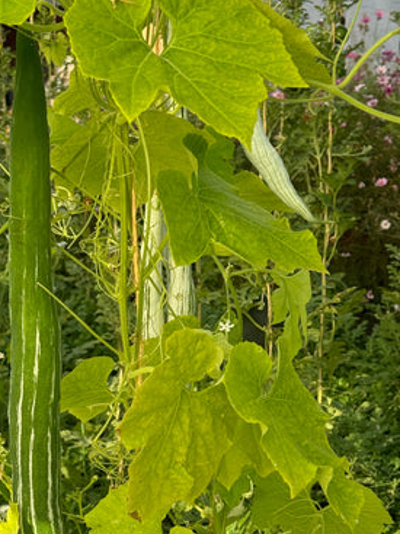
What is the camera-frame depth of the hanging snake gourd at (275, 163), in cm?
79.2
